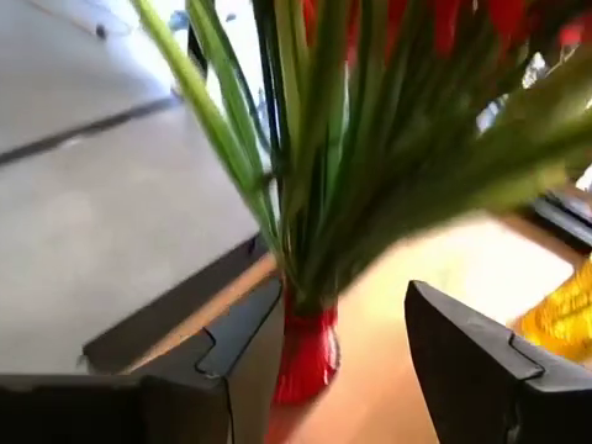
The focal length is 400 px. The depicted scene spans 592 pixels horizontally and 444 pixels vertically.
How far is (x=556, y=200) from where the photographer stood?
50.5 cm

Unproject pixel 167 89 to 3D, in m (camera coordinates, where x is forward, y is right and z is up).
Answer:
(1.969, -0.624, 0.645)

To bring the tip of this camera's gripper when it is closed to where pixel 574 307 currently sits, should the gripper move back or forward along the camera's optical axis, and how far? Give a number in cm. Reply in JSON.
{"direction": "forward", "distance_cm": 20.9}

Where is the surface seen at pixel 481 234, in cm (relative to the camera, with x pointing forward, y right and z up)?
(43.0, 20.5, -1.4)

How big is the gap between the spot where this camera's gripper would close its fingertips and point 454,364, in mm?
39

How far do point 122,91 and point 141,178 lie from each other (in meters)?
0.613

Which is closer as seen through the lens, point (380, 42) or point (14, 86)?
point (380, 42)

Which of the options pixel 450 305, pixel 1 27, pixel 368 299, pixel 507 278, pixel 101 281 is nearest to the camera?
pixel 450 305

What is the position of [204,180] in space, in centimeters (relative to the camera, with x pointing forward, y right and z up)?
(157.6, -35.6, 16.1)

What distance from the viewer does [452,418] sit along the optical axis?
7.4 centimetres

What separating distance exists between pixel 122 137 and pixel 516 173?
1753 millimetres

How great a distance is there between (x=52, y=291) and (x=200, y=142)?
86.7cm

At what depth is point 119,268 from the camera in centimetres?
120.7

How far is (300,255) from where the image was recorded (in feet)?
0.385

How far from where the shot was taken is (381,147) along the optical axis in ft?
0.324

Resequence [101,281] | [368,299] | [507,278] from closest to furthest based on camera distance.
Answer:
[368,299] < [507,278] < [101,281]

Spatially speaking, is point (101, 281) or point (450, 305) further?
point (101, 281)

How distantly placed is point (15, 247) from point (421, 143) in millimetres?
1376

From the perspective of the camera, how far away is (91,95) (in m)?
1.790

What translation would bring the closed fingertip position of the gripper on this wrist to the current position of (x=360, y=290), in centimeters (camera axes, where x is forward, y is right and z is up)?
(23.0, 4.1, -3.8)

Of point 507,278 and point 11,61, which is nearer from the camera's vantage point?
point 507,278

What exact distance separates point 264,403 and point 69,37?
8.285ft

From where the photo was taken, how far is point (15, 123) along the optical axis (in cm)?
155.7

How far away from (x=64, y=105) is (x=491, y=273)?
1836 millimetres

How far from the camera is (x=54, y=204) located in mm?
1324

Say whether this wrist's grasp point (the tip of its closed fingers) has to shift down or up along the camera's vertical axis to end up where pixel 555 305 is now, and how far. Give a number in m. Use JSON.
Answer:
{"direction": "down", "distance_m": 0.052}

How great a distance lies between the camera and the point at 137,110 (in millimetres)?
1797
